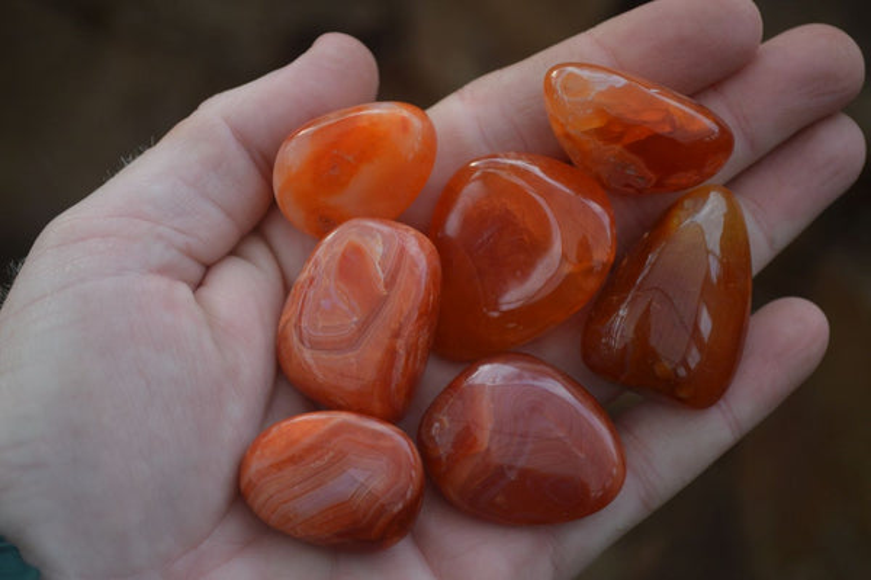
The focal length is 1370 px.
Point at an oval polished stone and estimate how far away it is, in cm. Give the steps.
Location: (678, 303)
Edge pixels: (640, 387), (725, 189)
Span in the image = sqrt((725 - 640)**2 + (387 - 189)**2) = 215 px
Actual span ~ 3.9 cm
Depth = focal length * actual span / span in the image = 1370 * 3.9 / 215 = 24.9 cm
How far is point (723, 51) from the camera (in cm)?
26.6
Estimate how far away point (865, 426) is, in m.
0.313
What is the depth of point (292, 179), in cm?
25.0
